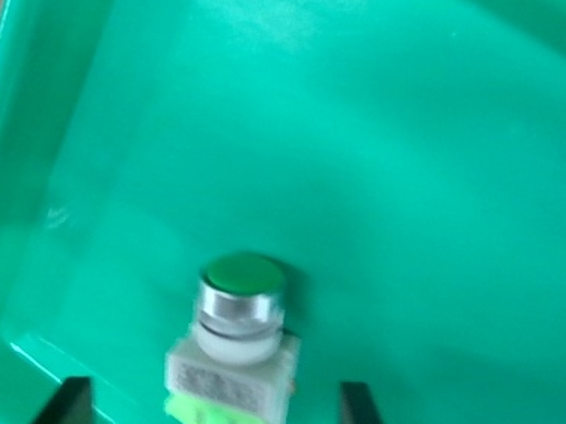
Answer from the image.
So is the green tray located at (443, 140) further from the camera than 110 millimetres, would you say? Answer yes or no. Yes.
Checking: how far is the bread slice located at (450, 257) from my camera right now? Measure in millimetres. I can't tell, because I don't see any bread slice.
From this vantage point, how far off is the surface at (384, 185)? Measure in millimetres. 176 millimetres.
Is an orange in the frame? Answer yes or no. No.
